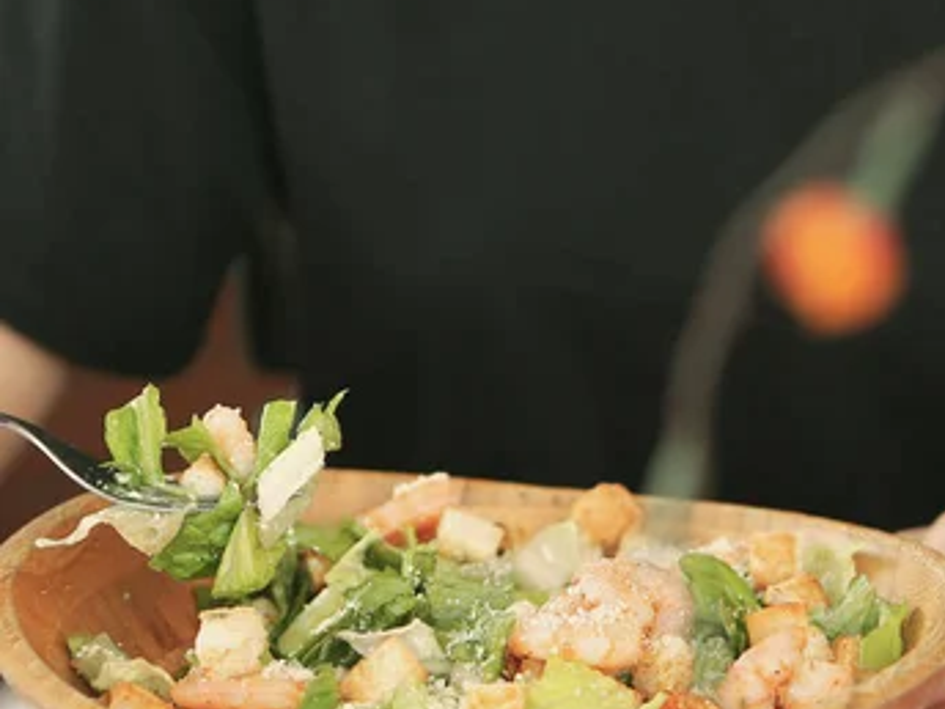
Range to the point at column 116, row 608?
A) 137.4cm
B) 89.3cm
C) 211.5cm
B) 89.3cm
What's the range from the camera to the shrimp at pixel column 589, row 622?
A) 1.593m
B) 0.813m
B) 0.813m
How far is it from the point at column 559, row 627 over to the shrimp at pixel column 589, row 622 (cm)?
1.0cm.
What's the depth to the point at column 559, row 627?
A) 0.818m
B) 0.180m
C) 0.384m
A) 0.818m
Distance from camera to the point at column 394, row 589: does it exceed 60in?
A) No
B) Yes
A) No
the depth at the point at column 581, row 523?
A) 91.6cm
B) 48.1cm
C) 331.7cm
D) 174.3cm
A) 91.6cm
